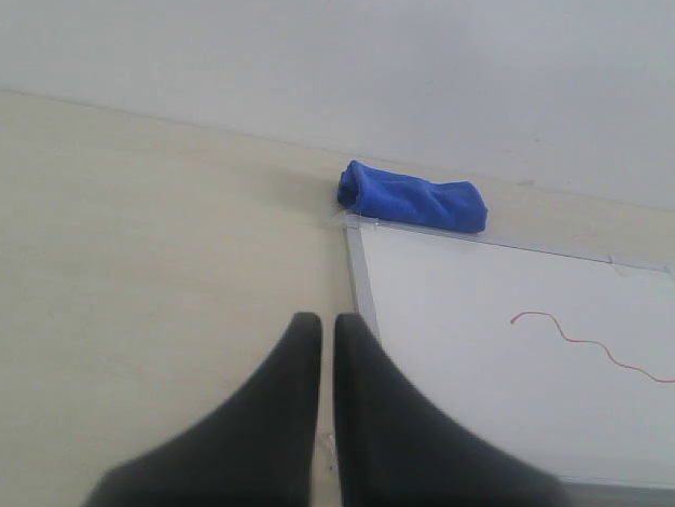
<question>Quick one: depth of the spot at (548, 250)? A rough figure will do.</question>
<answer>The estimated depth of the spot at (548, 250) from the camera is 576 mm.</answer>
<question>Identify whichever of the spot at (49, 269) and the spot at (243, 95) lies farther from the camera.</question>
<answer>Of the spot at (49, 269) and the spot at (243, 95), the one sitting further away is the spot at (243, 95).</answer>
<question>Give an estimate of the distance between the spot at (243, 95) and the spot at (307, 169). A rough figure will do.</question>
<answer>distance from the spot at (243, 95) to the spot at (307, 169) is roughly 115 mm</answer>
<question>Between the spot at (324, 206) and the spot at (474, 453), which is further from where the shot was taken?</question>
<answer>In terms of distance to the camera, between the spot at (474, 453) and the spot at (324, 206) the larger belongs to the spot at (324, 206).</answer>
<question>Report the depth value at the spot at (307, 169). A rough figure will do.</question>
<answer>From the lens, the spot at (307, 169) is about 607 mm away.</answer>
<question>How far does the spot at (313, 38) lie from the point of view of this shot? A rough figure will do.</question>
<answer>The range from the camera to the spot at (313, 38) is 574 mm.</answer>
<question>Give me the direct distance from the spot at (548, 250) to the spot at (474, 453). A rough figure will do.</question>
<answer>A straight line from the spot at (548, 250) to the spot at (474, 453) would be 557 mm long.</answer>
